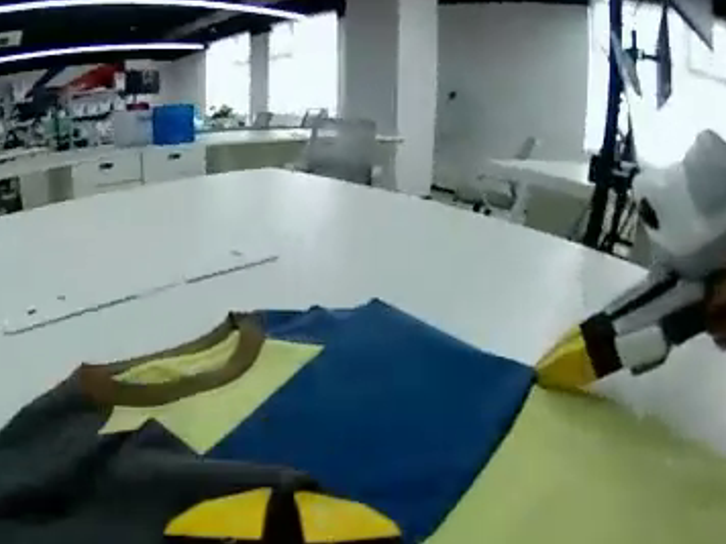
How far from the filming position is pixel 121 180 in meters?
1.984

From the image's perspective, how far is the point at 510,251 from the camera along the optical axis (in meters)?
0.560

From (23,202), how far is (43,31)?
2673mm

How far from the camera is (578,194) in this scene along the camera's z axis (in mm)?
1796

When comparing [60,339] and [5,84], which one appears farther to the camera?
[5,84]

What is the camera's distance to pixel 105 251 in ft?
1.507

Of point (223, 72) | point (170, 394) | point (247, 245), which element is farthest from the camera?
point (223, 72)

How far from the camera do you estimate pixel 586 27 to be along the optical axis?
11.662ft

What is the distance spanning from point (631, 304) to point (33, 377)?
0.413 metres

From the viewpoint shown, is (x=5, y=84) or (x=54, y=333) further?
(x=5, y=84)

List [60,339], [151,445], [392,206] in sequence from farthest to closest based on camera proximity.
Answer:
[392,206] > [60,339] > [151,445]

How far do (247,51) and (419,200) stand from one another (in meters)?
6.024

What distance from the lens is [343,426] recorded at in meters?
0.217

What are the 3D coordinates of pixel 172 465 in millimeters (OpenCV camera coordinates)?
(-83, 86, 163)

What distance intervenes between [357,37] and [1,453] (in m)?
4.550

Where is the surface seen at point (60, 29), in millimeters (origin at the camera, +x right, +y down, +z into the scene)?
(-3787, -3467, 4033)

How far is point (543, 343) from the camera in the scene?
333mm

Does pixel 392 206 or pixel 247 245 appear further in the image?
pixel 392 206

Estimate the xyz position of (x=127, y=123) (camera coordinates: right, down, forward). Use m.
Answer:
(-1.459, -1.008, 2.356)

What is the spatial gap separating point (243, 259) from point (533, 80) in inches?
183.03

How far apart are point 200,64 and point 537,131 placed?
5.078 m

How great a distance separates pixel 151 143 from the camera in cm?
233.7

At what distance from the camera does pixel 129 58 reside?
566.6 centimetres
